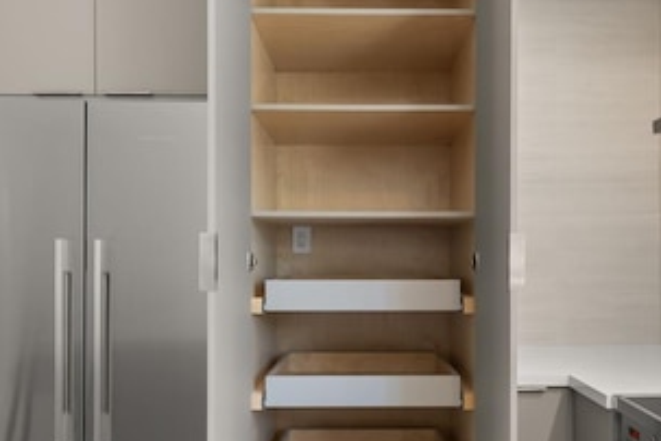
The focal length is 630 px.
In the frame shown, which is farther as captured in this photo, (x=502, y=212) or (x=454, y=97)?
(x=454, y=97)

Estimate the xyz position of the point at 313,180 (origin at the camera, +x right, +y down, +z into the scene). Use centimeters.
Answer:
(-6, -15, 246)

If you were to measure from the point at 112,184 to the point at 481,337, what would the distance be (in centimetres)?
117

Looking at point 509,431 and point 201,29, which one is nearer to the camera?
point 509,431

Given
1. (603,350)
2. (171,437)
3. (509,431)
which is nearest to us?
(509,431)

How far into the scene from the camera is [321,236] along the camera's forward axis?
2432mm

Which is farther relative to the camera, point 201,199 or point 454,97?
point 454,97

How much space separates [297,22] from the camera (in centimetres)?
205

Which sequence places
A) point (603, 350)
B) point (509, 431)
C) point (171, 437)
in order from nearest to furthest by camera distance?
point (509, 431)
point (171, 437)
point (603, 350)

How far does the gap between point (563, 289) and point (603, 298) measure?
6.3 inches

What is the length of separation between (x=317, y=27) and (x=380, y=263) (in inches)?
34.5

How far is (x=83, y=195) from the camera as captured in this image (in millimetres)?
1918

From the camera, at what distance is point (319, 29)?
2103 millimetres

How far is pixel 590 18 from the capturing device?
2.56m

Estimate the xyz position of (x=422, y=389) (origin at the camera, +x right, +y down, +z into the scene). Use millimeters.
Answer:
(285, 523, 1878)

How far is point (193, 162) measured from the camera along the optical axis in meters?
1.91

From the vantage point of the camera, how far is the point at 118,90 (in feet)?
6.82

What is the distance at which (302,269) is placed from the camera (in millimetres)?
2422

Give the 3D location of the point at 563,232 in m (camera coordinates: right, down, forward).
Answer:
(0.94, 0.05, 2.47)

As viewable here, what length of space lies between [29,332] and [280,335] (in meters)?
0.87

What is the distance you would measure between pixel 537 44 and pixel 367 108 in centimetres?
101

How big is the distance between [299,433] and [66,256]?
106 cm

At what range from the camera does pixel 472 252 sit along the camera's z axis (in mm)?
1984
